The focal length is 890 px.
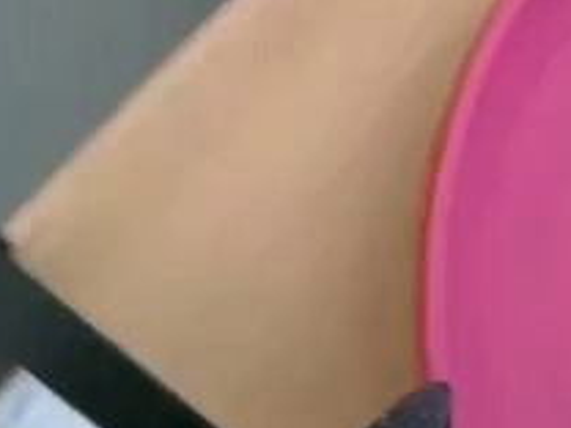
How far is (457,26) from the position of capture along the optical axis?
0.187 m

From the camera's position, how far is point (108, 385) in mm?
136

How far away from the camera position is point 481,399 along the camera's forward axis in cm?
16.1

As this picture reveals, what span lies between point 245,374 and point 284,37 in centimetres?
6.8

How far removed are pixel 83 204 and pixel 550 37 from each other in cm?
9.6

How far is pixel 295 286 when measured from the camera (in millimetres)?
180

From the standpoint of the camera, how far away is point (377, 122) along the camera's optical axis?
7.31 inches

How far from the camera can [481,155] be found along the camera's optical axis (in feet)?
0.546

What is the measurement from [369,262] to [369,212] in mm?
10

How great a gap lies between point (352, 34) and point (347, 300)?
0.055 m

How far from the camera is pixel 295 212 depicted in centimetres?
18.2

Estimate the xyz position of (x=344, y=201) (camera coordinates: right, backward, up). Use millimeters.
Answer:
(12, -183, 2)

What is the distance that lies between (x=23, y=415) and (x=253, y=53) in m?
0.183

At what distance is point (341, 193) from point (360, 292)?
0.067 feet

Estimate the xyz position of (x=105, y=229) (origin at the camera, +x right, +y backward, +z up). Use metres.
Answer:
(-0.033, -0.179, -0.003)

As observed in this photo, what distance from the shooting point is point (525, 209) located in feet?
0.572

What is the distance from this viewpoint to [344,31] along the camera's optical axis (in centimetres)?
18.6

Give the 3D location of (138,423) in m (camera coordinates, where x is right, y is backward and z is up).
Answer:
(-0.021, -0.136, -0.031)
